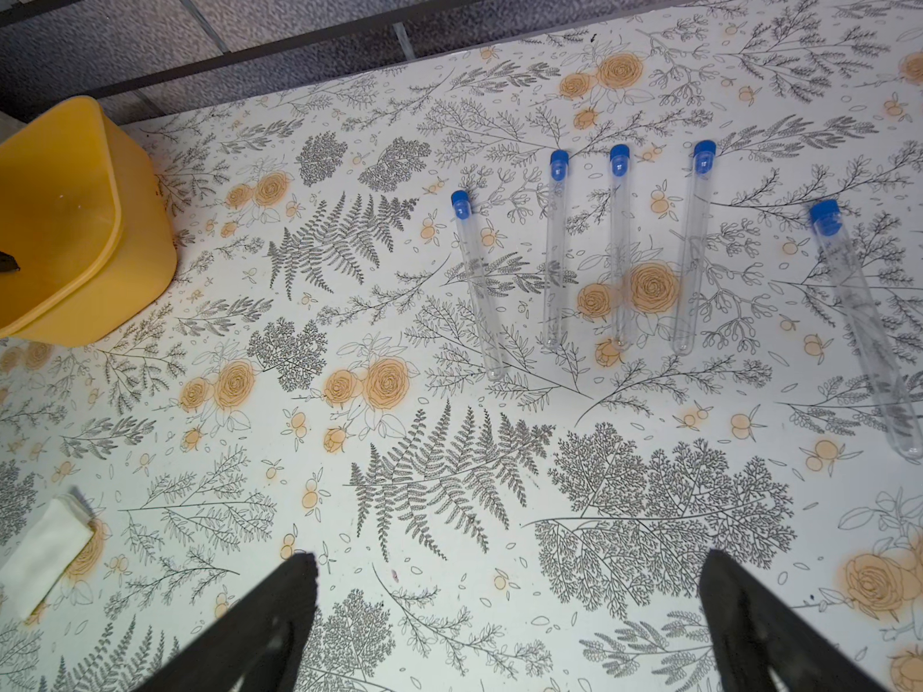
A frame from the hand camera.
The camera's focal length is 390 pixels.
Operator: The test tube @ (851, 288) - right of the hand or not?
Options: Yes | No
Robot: Yes
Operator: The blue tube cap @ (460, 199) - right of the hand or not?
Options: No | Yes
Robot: No
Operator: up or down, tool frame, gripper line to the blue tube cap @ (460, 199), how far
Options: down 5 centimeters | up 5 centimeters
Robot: up 5 centimeters
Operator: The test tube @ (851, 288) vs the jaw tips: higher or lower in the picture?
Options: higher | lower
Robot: higher
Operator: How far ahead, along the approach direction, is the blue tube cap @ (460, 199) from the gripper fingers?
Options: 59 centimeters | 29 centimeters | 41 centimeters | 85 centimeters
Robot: 29 centimeters
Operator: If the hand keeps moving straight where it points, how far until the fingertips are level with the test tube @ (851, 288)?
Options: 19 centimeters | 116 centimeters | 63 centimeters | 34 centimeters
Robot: 19 centimeters
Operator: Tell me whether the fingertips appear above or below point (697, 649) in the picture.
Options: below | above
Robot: above
